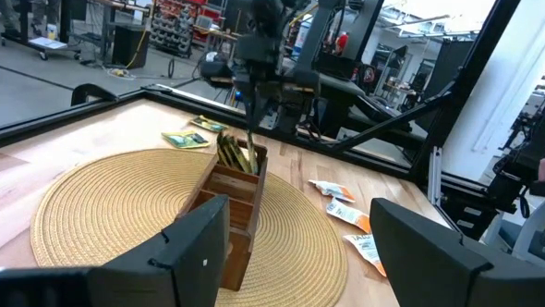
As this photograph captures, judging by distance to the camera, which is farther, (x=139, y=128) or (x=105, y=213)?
(x=139, y=128)

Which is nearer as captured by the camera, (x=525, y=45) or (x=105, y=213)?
(x=105, y=213)

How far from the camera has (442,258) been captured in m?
0.07

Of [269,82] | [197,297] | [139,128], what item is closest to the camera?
[197,297]

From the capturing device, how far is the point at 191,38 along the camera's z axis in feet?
12.80

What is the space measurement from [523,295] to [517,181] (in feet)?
2.61

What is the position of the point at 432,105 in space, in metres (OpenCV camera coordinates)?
(0.376, -0.112, 0.694)

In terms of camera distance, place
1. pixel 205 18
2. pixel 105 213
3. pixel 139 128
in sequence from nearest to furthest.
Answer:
pixel 105 213 < pixel 139 128 < pixel 205 18

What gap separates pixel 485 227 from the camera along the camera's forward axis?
701 mm

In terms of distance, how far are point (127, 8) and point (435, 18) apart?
3.61m

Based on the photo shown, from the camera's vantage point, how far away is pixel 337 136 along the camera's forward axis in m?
0.91

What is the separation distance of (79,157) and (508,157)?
84.3 centimetres

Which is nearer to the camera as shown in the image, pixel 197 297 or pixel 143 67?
pixel 197 297

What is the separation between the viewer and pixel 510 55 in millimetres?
2389

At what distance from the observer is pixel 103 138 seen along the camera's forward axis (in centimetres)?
47.5

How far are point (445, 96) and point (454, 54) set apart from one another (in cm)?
61.1

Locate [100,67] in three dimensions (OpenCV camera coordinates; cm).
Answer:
(-191.3, -94.9, 333.7)

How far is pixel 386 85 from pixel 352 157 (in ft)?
11.39

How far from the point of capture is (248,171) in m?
0.43

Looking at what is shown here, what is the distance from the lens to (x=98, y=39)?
3504mm

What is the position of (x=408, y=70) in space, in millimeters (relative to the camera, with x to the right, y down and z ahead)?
(1709, -1037, 3722)

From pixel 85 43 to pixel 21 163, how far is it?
4.02 m

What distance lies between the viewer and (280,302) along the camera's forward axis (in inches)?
10.80
